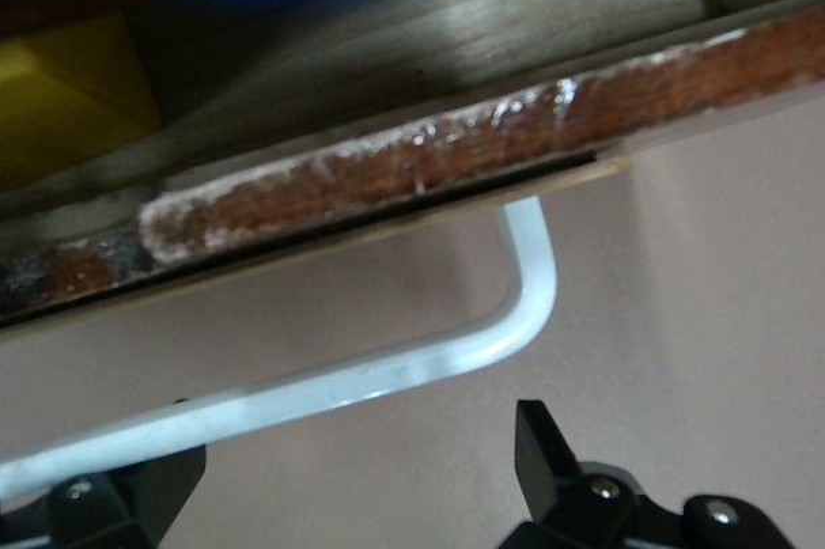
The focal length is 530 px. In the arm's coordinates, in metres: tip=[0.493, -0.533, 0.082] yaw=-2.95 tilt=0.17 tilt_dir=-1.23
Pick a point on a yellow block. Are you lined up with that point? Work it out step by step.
Yellow block: pixel (50, 99)
Spot straight below the gripper: (378, 371)
Error right in the image ≈ -0.085 m
Error up in the image ≈ 0.099 m
Image right, in the arm's axes = (cos(yaw), sin(yaw)) = (cos(-2.95), sin(-2.95)) = (-0.982, -0.190)
Image up, in the arm's axes = (-sin(yaw), cos(yaw)) = (0.190, -0.982)
Move = error right * image right + error up * image up = -0.085 * (-0.982, -0.190) + 0.099 * (0.190, -0.982) = (0.102, -0.081) m
Target = tip + move = (0.493, -0.533) + (0.102, -0.081) = (0.595, -0.614) m
Distance to move = sqrt(0.102^2 + (-0.081)^2) = 0.130 m
Lined up (within 0.02 m)? 0.130 >= 0.02, so no
